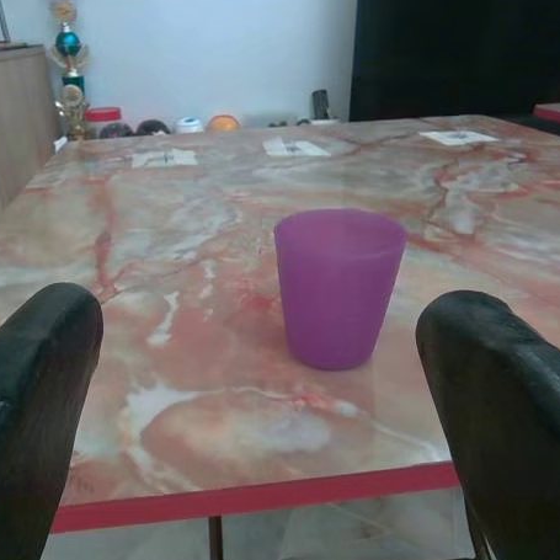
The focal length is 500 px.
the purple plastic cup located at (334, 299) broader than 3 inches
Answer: No
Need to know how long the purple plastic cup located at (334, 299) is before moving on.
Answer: Estimated 3.7 inches.
